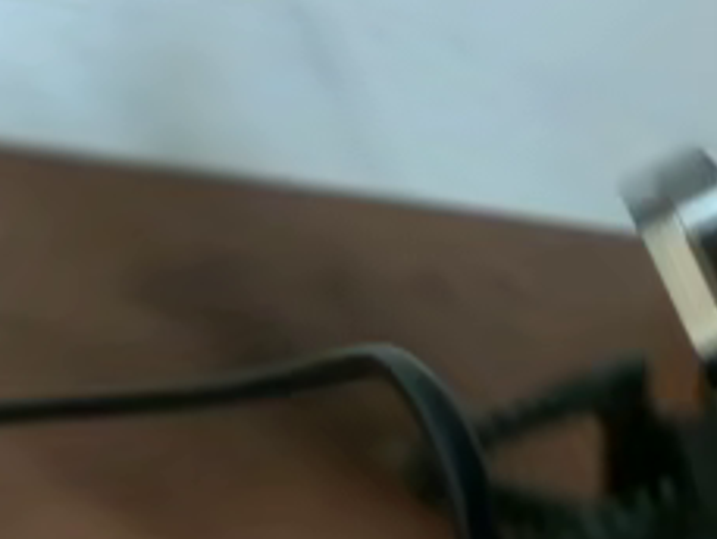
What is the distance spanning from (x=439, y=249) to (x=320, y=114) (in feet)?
0.511

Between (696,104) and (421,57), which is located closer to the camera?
(421,57)

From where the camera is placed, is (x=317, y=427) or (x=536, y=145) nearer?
(x=317, y=427)

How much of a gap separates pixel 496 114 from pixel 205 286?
0.259m

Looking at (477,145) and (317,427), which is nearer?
(317,427)

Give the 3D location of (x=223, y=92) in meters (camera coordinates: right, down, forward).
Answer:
(-0.079, -0.106, 0.649)

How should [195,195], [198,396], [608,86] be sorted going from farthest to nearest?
[608,86], [195,195], [198,396]

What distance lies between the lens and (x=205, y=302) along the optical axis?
632 millimetres

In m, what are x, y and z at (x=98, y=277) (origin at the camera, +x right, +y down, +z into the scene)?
(-0.144, 0.006, 0.603)

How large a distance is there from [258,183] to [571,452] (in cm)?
29.3

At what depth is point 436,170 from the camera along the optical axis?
31.02 inches

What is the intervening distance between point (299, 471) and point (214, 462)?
0.169 ft

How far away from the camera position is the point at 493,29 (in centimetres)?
67.9

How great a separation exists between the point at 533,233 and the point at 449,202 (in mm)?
97

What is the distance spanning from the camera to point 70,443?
0.527m

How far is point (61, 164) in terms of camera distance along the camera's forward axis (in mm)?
641

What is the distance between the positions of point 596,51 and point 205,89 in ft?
0.918

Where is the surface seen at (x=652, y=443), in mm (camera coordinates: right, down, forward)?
(83, 49, 275)

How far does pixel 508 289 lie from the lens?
809 mm

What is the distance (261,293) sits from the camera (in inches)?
26.06

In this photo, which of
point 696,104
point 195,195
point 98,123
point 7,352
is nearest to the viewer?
point 7,352

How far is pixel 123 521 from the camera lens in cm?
51.4

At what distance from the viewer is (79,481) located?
0.517 meters
